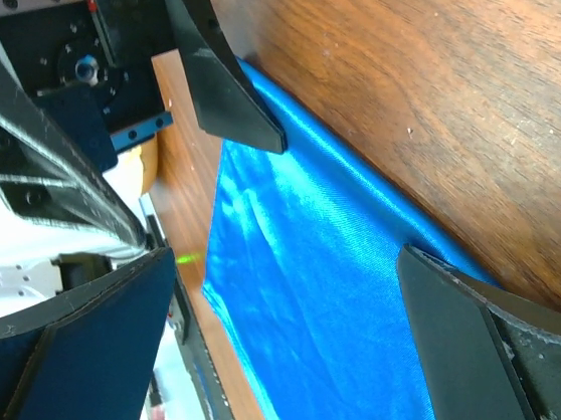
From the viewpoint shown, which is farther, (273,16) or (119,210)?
(273,16)

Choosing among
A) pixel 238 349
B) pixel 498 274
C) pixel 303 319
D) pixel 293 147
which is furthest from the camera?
pixel 238 349

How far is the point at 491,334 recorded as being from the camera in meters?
0.082

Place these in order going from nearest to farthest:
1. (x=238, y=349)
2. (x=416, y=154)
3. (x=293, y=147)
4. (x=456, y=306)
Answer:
1. (x=456, y=306)
2. (x=416, y=154)
3. (x=293, y=147)
4. (x=238, y=349)

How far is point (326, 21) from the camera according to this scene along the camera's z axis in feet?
0.566

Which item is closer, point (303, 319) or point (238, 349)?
point (303, 319)

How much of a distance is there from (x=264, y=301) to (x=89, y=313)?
20.1 centimetres

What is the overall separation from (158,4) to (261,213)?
135 mm

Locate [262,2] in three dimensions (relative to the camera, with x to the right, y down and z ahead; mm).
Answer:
(-10, -115, 218)

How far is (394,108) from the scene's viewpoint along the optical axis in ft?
0.477

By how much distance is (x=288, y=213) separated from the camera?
22.9 centimetres

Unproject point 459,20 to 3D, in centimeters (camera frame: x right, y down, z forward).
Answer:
(5.4, -5.7, 11.6)

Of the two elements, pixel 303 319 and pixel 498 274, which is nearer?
pixel 498 274

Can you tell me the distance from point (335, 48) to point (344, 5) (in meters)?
0.017

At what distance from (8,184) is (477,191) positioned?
0.198m

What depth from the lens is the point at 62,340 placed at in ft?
0.256

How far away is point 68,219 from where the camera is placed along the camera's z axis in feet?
0.606

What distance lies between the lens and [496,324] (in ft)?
0.264

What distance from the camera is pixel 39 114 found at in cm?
16.1

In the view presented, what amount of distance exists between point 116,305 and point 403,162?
10.7cm

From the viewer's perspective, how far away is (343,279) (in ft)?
0.624

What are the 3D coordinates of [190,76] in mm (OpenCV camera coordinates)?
(-54, -80, 237)

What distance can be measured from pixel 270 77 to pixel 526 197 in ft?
0.509
